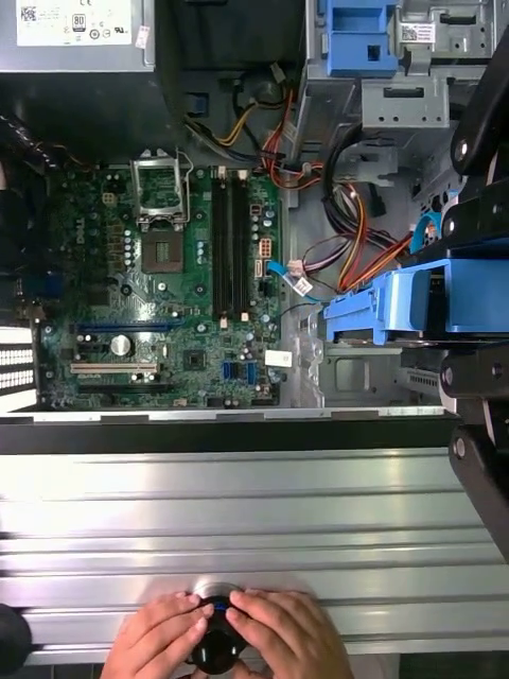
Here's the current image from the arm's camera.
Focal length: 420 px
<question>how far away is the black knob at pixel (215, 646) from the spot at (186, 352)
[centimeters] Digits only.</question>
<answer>28.5</answer>
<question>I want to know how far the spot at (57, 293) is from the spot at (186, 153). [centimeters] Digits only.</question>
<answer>19.5</answer>
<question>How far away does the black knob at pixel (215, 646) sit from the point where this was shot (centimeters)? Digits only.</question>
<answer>39.9</answer>
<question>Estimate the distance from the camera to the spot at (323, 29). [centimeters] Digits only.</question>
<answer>28.5</answer>
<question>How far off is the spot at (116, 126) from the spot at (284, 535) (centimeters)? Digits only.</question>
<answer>43.0</answer>
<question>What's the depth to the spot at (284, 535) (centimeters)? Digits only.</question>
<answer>44.6</answer>
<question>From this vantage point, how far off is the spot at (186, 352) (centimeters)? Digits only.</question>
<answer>42.6</answer>
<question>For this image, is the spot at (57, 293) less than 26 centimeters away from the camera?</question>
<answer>no</answer>
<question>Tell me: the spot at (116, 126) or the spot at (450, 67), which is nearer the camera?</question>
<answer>spot at (450, 67)</answer>
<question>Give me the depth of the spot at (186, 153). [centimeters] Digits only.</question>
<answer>43.0</answer>
